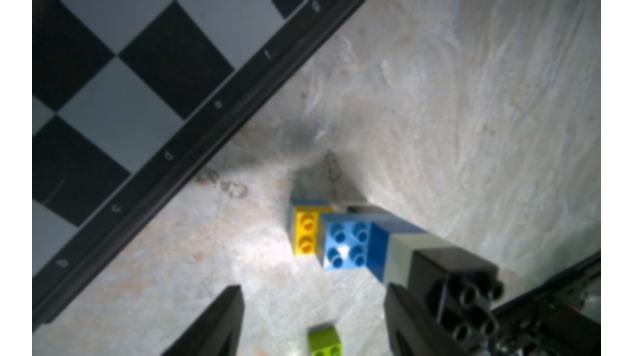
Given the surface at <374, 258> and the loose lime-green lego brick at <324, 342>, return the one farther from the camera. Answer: Checking the surface at <374, 258> against the loose lime-green lego brick at <324, 342>, the farther from the camera turns out to be the loose lime-green lego brick at <324, 342>.
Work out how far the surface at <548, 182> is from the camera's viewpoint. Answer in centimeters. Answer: From the viewpoint of this photo, the surface at <548, 182> is 26.4 centimeters away.
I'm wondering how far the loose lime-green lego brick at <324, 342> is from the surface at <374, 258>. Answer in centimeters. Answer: The surface at <374, 258> and the loose lime-green lego brick at <324, 342> sit about 13.0 centimeters from each other.
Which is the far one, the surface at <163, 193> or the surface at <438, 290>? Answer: Of the surface at <163, 193> and the surface at <438, 290>, the one sitting further away is the surface at <163, 193>.
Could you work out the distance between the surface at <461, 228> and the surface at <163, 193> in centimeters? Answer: As the crow flies, the surface at <461, 228> to the surface at <163, 193> is 29.5 centimeters.
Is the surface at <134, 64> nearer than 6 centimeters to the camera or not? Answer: no
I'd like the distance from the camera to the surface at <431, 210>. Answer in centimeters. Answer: The camera sees the surface at <431, 210> at a depth of 22.2 centimeters.
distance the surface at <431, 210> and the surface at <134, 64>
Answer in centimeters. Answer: The direct distance between the surface at <431, 210> and the surface at <134, 64> works out to 26.8 centimeters.
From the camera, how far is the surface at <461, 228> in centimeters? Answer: The camera sees the surface at <461, 228> at a depth of 23.9 centimeters.
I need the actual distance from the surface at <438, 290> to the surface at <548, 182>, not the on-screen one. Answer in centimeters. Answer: Straight-line distance, the surface at <438, 290> to the surface at <548, 182>: 31.2 centimeters.
